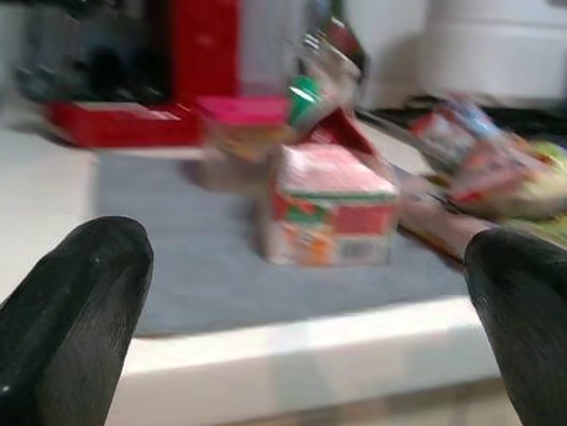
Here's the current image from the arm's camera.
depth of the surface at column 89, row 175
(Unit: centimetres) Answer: ~41.3 cm
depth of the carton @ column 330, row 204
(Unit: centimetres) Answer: ~27.1 cm
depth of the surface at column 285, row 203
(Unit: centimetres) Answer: ~26.8 cm
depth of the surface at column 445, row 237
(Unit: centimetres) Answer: ~29.1 cm
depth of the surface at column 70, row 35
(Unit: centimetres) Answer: ~49.4 cm
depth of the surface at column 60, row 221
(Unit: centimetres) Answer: ~32.9 cm
